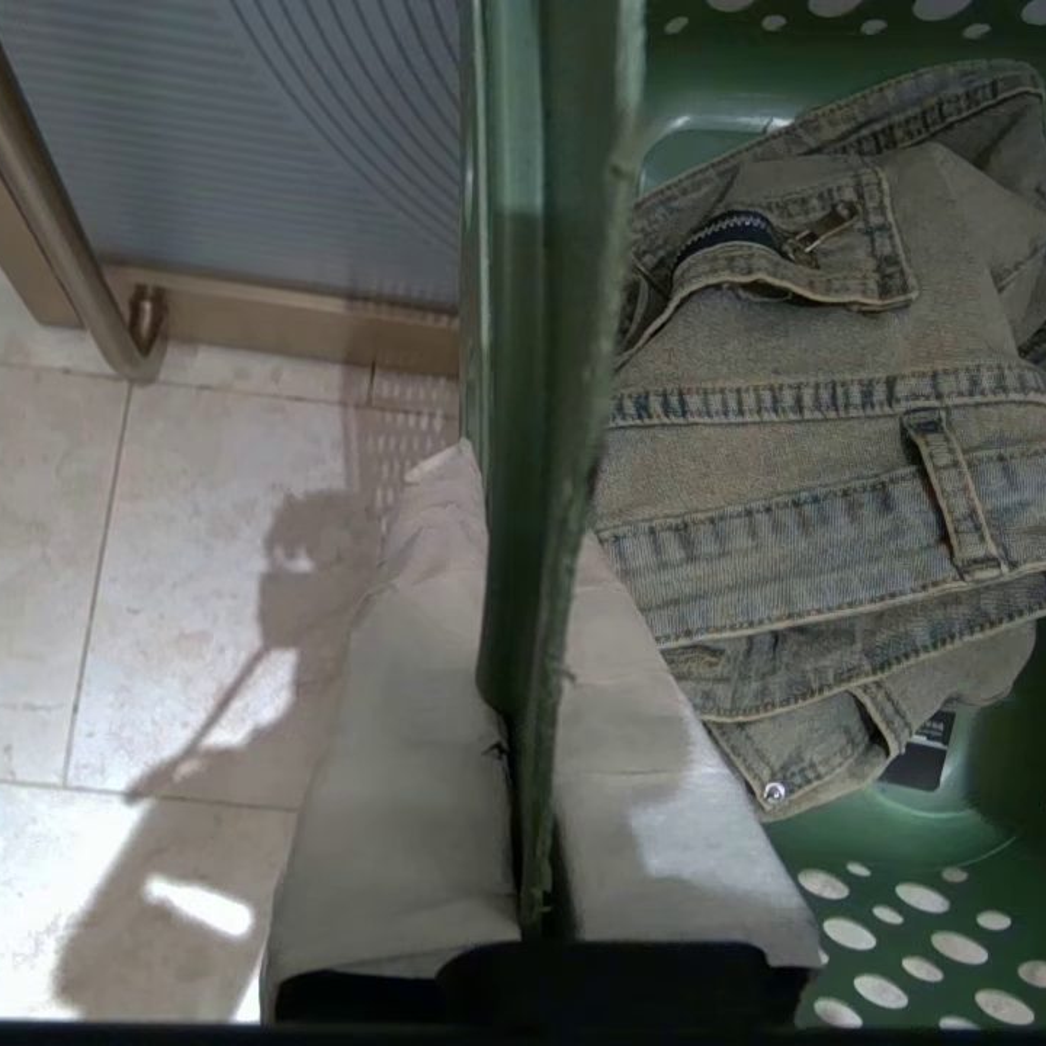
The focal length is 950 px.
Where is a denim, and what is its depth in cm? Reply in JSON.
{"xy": [881, 285], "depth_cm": 30.4}
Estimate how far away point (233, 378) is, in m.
0.828
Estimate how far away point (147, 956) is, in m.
0.736
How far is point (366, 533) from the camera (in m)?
0.806
